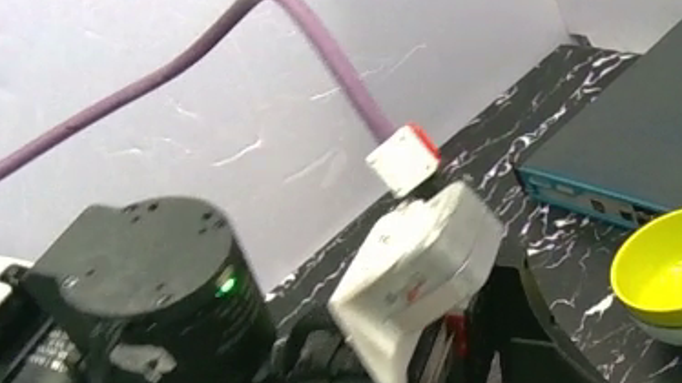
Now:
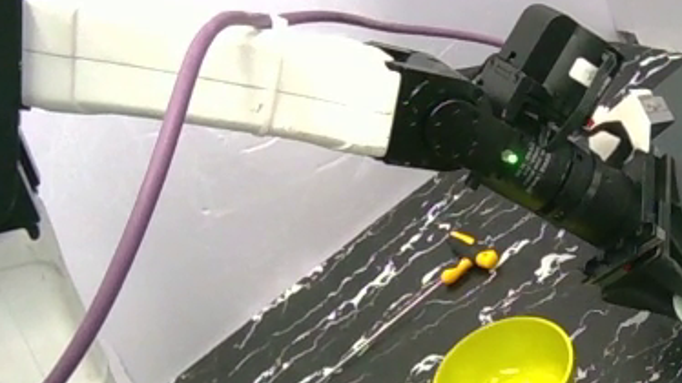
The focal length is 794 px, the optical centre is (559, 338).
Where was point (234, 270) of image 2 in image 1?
hidden
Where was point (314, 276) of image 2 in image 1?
[287, 284]
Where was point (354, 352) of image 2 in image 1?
hidden
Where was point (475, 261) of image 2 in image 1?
hidden
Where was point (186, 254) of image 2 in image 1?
hidden
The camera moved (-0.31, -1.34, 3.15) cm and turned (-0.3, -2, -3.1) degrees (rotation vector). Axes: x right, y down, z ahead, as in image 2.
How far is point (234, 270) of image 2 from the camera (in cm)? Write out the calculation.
In image 1: hidden, so can't triangulate
Estimated depth ≈ 82.1 cm
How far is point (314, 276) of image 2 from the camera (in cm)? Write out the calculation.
In image 1: (287, 284)
Lens distortion: small
Without the rotation = (287, 284) rotated by (0.3, 2, 3.1) degrees = (321, 267)
Disparity in y = 267 - 276 = -9 px, too small to triangulate
Estimated depth ≈ 86.7 cm
